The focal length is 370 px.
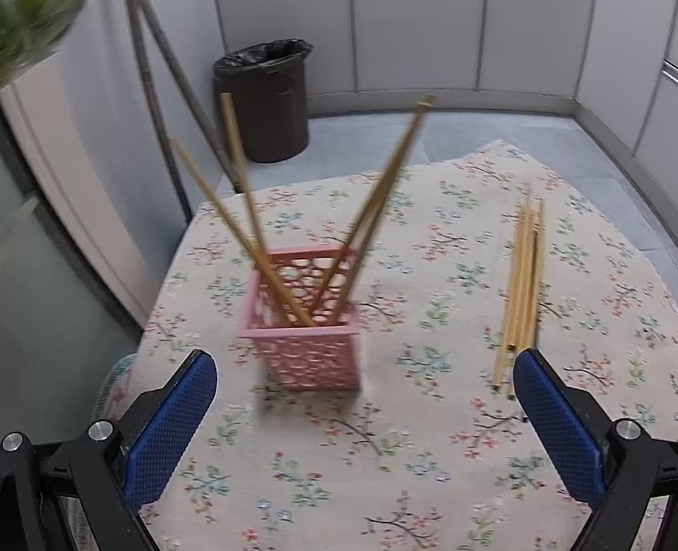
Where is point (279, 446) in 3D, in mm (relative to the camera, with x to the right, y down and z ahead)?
(-49, 138, 271)

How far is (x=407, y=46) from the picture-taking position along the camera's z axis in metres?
0.941

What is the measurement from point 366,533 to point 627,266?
1.286 ft

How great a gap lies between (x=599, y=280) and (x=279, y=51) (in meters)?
0.987

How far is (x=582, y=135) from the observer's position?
1005 mm

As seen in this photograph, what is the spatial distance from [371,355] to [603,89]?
117.8cm

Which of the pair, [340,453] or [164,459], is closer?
[164,459]

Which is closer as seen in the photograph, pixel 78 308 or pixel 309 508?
pixel 309 508

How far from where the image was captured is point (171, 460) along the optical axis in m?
0.077

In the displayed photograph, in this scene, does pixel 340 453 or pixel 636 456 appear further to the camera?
pixel 340 453

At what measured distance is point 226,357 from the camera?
32.8 centimetres

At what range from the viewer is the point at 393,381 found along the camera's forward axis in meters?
0.300

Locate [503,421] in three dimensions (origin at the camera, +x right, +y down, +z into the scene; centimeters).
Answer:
(13.3, 12.4, 26.4)

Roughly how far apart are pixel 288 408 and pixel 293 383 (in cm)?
2.2

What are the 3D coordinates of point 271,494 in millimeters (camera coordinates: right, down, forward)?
(-55, 171, 245)

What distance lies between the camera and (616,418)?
0.238 meters

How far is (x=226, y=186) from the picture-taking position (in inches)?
37.83

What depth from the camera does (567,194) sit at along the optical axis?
0.416 metres

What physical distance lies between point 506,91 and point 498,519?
1.246 m

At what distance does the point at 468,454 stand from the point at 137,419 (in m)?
0.255

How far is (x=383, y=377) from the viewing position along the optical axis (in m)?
0.303

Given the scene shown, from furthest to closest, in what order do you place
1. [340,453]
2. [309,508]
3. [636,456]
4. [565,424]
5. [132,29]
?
[132,29]
[340,453]
[309,508]
[565,424]
[636,456]

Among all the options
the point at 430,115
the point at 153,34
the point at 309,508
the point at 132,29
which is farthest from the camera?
the point at 430,115
